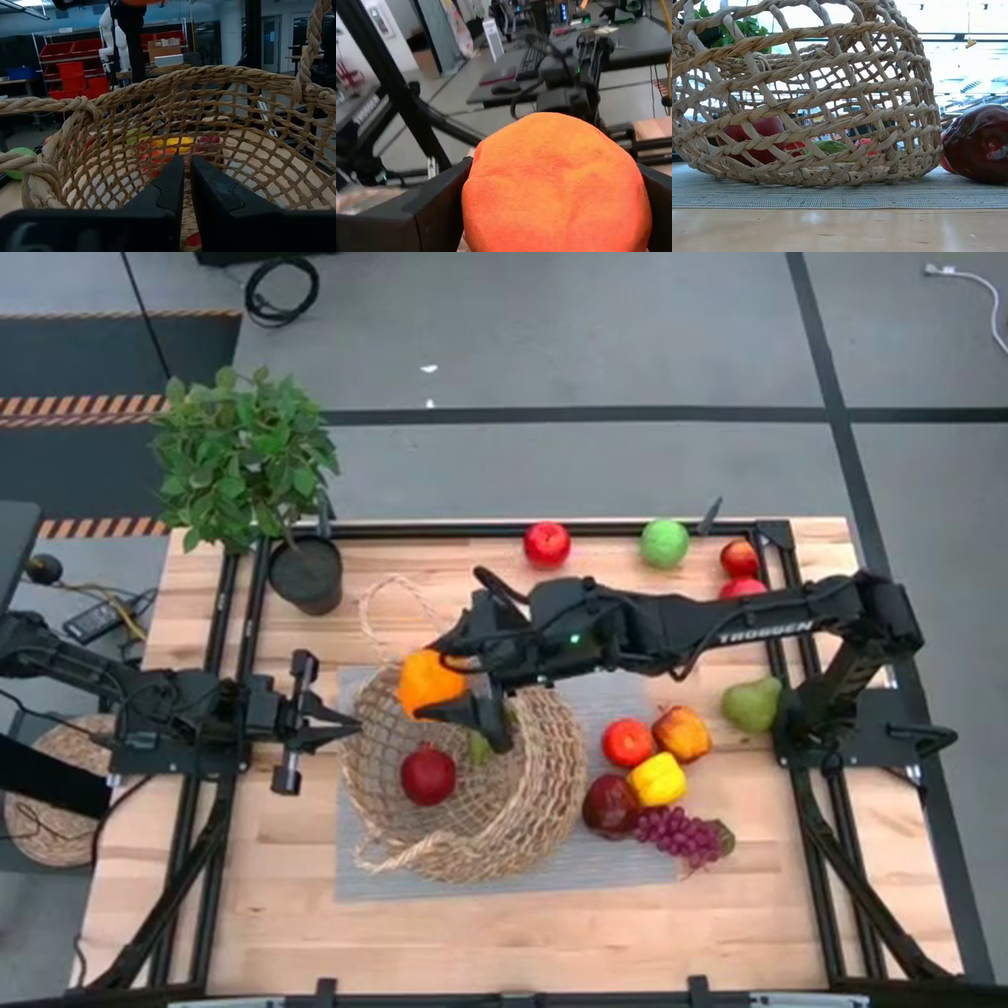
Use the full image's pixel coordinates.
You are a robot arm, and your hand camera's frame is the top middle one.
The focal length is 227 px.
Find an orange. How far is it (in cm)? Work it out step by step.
Location: (554, 189)
Opposite edges: (465, 181), (643, 181)
Span in the image = 643 − 465 = 178 px
Physical span ≈ 6.4 cm
Depth = focal length × physical span ÷ span in the image = 227 × 6.4 ÷ 178 = 8.2 cm
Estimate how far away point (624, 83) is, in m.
2.549
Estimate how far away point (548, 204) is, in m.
0.073
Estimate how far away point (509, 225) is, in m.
0.071
